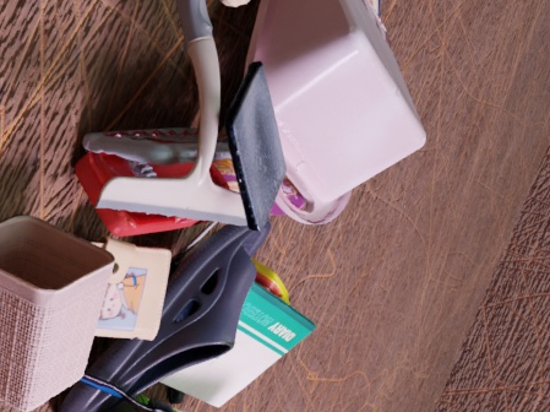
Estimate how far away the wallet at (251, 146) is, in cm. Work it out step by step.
Endpoints: (260, 62), (251, 229)
Real size ≈ 13.4 cm
Apparent size = √((260 - 251)² + (229 - 62)²) = 167 px
Focal length ≈ 1120 px
Depth = focal length · real size / apparent size = 1120 · 13.4 / 167 = 89.9 cm
